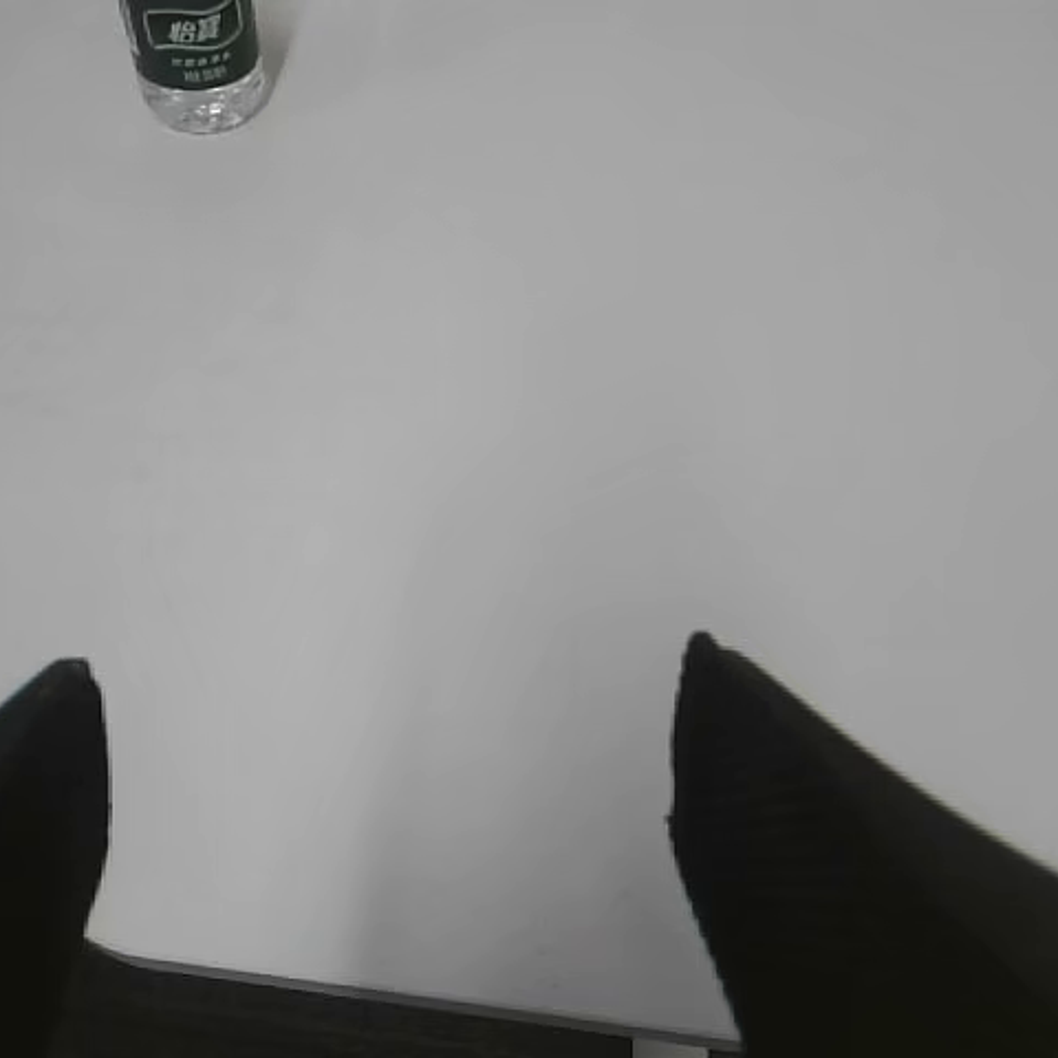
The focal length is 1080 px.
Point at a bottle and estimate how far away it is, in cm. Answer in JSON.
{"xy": [197, 49], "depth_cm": 48.0}
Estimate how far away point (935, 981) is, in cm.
6.8
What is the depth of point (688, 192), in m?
0.493
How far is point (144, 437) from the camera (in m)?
0.418
